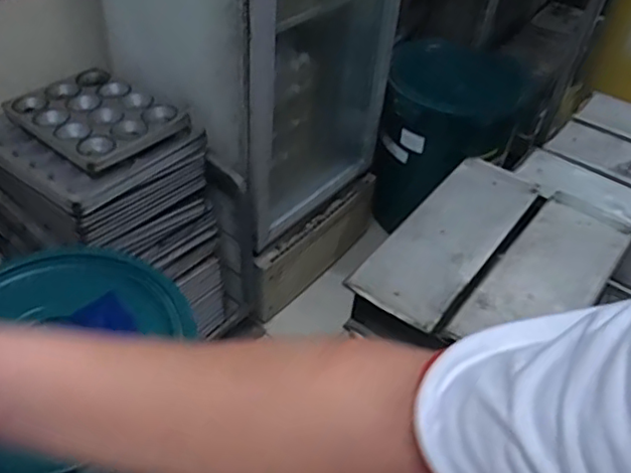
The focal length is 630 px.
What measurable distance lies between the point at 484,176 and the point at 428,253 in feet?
0.789

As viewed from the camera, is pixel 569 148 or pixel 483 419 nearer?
pixel 483 419

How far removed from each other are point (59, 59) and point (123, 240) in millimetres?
567

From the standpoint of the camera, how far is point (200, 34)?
53.73 inches

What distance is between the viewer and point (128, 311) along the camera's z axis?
3.272 ft

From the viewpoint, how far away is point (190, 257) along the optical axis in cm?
151.9

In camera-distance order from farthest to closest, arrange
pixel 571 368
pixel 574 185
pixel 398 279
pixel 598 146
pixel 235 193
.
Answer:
pixel 235 193, pixel 598 146, pixel 574 185, pixel 398 279, pixel 571 368

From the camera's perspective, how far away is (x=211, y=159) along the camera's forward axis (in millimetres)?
1466

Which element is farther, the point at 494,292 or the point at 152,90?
the point at 152,90

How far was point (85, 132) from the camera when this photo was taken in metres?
1.330

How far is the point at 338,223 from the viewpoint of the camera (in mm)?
1986

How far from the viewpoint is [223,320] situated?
5.476 ft

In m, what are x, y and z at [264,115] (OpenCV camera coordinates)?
(-0.118, -0.277, 1.436)

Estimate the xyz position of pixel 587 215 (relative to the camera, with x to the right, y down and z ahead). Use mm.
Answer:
(431, -33, 1025)

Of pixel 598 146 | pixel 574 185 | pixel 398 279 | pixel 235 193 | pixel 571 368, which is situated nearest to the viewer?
pixel 571 368

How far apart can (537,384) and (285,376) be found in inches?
5.16

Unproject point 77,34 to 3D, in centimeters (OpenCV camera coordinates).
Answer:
(-61.0, -51.9, 159.4)

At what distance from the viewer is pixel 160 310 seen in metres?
1.025

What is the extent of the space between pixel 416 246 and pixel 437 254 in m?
0.032

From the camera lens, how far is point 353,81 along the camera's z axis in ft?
6.109

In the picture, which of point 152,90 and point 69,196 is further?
point 152,90

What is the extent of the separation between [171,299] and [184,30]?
65.6 centimetres

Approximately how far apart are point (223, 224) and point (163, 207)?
27.2 centimetres
